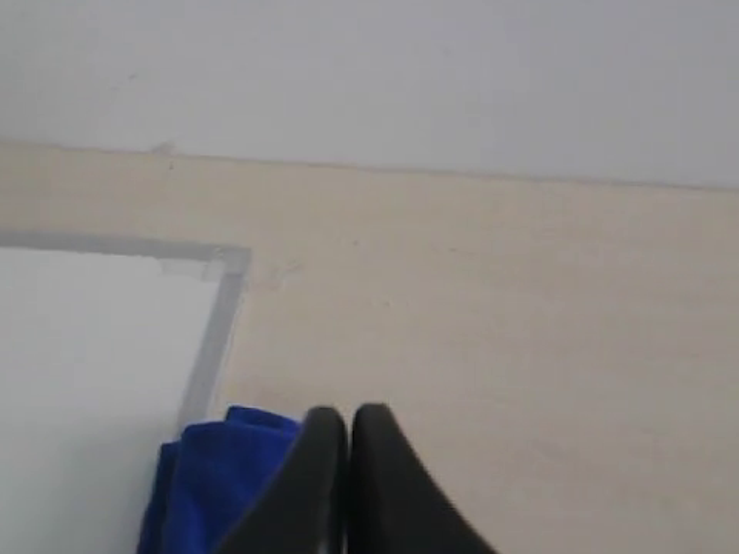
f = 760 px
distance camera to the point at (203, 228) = 0.548 m
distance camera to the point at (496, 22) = 0.496 m
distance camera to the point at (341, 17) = 0.504 m
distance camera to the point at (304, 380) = 0.452 m
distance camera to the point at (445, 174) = 0.597 m
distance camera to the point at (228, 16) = 0.512 m
